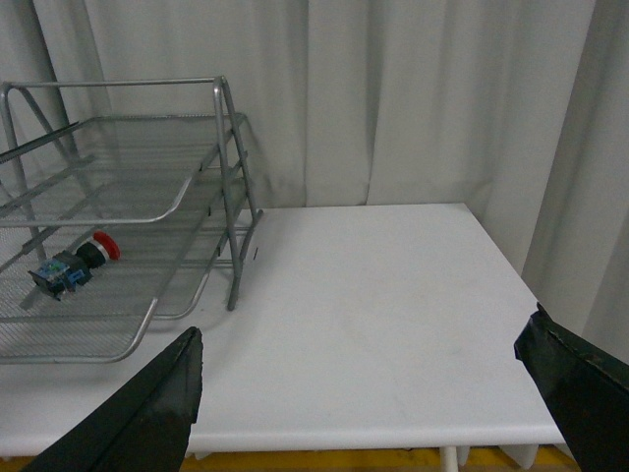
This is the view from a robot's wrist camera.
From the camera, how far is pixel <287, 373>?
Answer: Maybe 42.2 cm.
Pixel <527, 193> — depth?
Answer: Roughly 67.9 cm.
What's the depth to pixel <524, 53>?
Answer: About 59.6 cm.
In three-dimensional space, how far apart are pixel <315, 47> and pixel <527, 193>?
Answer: That's roughly 43.4 cm.
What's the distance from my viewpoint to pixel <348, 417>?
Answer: Its depth is about 37.3 cm.
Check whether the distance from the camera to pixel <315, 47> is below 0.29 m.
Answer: Nope
